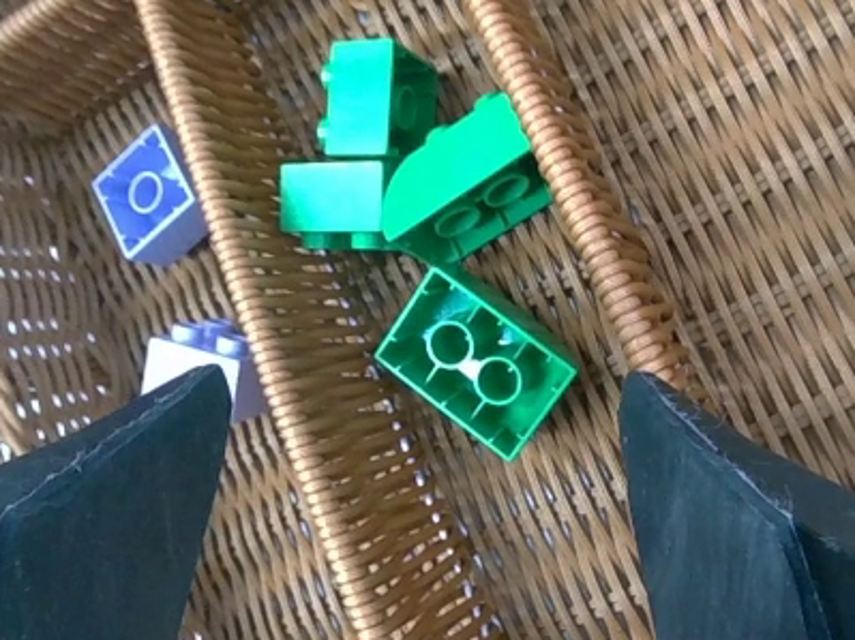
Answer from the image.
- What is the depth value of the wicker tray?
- The depth is 8.7 in.
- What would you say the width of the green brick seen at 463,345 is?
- Just about 1.9 in.
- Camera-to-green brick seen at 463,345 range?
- 9.1 in.
